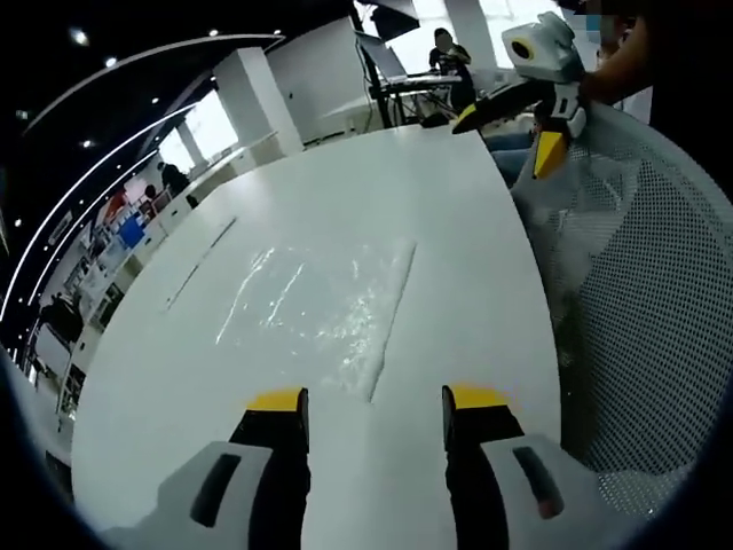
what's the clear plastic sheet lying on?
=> the white table
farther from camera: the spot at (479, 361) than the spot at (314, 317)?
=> no
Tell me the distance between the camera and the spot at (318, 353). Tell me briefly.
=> Looks like 0.209 m.
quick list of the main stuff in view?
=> A white table with a clear plastic sheet on it, a grey mesh bin, yellow-tipped grippers, a few people and some desks in the background.
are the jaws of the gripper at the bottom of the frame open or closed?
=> They're open, with a clear gap between them.
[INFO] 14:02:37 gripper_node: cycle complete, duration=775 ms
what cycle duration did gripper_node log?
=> It logged a duration of 775 ms.
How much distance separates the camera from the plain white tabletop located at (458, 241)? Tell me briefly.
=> 0.254 m.
